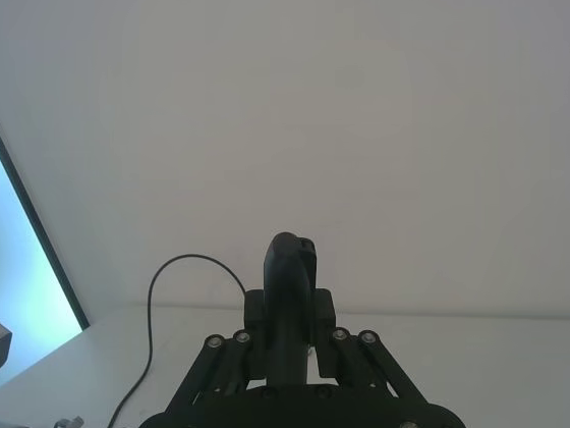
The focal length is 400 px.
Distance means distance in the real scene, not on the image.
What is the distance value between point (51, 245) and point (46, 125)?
0.313 meters

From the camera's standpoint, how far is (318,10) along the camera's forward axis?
454 mm

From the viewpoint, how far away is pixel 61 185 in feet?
2.597

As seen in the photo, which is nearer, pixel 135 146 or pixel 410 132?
pixel 410 132

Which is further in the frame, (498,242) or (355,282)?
(355,282)

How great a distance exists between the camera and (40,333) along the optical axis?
991 millimetres

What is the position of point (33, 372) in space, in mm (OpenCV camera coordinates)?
(-467, 294, 716)

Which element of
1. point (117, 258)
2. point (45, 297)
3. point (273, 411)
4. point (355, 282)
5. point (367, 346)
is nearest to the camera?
point (273, 411)

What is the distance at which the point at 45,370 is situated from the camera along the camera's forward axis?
0.710 metres

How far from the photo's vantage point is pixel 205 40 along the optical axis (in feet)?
1.726

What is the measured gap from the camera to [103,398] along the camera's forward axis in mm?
590

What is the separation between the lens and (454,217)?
49.7cm

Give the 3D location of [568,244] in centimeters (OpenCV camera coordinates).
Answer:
(31.9, 3.4, 45.6)

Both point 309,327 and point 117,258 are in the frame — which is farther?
point 117,258

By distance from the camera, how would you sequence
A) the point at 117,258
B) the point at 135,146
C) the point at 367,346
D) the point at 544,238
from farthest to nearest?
the point at 117,258 > the point at 135,146 > the point at 544,238 > the point at 367,346

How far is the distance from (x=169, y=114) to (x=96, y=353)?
0.452 metres

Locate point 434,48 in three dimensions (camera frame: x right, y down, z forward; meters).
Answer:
(0.157, -0.174, 0.426)

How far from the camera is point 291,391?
111mm

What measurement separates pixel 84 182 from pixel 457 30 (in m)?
0.674

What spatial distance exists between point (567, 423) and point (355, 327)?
0.264 metres

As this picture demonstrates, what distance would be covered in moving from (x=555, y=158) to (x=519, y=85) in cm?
8.7

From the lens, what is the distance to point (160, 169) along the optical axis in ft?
2.184

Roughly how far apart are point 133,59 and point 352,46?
0.331 m
